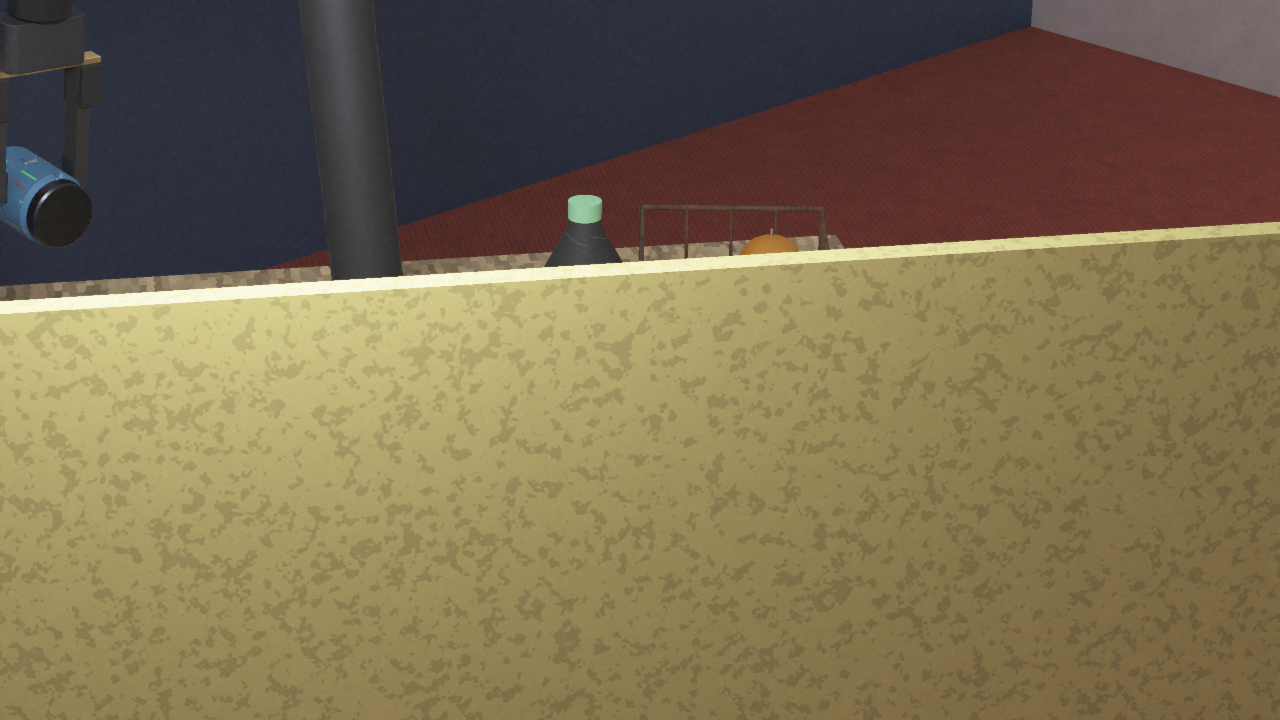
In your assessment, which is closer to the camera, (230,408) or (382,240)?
(230,408)

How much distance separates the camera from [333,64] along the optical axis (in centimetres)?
235.7

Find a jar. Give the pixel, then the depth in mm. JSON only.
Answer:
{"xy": [44, 200], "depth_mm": 2706}

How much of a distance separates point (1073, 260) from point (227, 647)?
0.606 m

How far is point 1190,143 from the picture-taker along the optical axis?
6.102m

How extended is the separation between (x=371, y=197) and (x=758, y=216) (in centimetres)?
333.2

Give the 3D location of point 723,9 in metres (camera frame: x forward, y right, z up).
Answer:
(6.083, 0.172, 0.724)

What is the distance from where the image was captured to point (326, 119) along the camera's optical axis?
237.6cm

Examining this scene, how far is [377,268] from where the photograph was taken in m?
2.415

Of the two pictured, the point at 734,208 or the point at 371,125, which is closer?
the point at 371,125

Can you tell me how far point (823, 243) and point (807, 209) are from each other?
10.3 cm

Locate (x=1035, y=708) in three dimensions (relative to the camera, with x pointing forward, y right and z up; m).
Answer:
(2.055, 0.276, -0.243)

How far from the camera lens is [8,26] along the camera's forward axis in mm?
2651

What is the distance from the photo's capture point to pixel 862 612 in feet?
6.551

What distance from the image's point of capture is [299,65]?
17.511 ft

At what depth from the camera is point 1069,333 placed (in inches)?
76.38

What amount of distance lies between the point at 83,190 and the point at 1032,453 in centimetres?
111.1

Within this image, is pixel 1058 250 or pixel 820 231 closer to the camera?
pixel 1058 250
